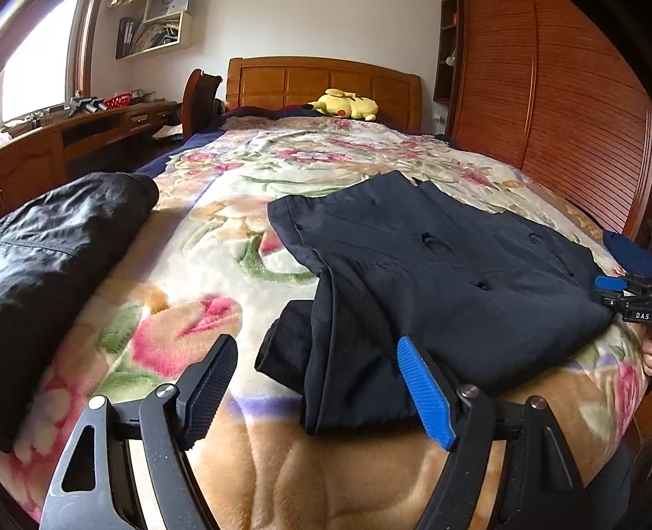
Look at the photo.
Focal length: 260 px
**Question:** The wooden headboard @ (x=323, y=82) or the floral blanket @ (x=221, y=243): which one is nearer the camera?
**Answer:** The floral blanket

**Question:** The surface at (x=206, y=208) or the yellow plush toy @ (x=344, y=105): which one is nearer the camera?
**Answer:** The surface at (x=206, y=208)

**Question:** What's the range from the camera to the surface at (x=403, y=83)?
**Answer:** 152.8 cm

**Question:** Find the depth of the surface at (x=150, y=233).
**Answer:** 26.3 cm

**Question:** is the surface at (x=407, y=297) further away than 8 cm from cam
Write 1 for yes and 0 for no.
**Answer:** 1

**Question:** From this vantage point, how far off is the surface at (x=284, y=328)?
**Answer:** 12.9 cm

